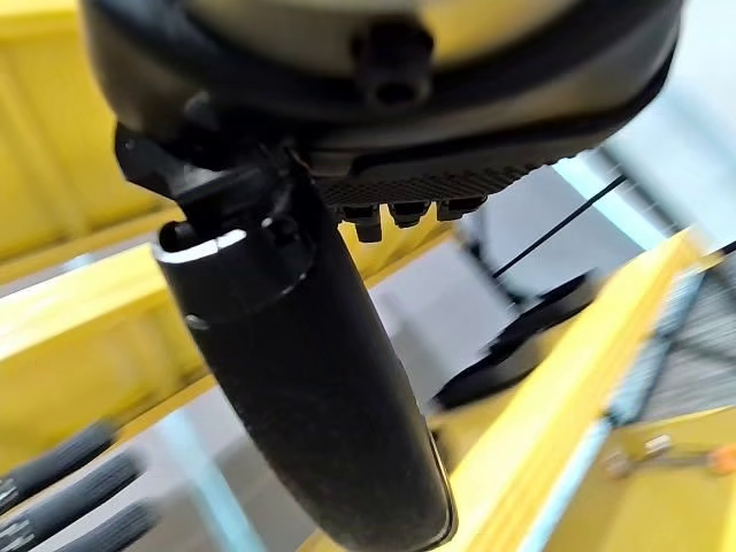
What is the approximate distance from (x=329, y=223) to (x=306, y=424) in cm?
3.9

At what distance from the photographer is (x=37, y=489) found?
0.161 metres

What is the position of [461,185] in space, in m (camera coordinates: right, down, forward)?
(0.020, -0.021, 0.074)

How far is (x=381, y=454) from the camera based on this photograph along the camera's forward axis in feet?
0.239

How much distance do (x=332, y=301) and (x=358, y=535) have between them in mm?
63

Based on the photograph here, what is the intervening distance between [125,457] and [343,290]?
0.191 m

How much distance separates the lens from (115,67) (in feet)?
0.158

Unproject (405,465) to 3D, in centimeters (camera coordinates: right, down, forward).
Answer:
(0.9, 4.1, 7.7)

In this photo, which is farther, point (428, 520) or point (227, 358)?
point (428, 520)

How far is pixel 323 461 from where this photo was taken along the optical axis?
0.232ft

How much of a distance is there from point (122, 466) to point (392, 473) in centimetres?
17.3

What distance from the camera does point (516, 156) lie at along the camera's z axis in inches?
2.50

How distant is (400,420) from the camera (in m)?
0.074

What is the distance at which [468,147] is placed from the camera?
0.201 ft

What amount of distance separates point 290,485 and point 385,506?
23mm

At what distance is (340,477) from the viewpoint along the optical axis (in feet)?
0.240

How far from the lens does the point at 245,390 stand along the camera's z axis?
63 mm

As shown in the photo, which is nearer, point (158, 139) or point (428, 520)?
point (158, 139)

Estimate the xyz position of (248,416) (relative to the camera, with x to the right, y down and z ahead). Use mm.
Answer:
(-23, 26, 66)

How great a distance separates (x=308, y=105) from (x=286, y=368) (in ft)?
0.141
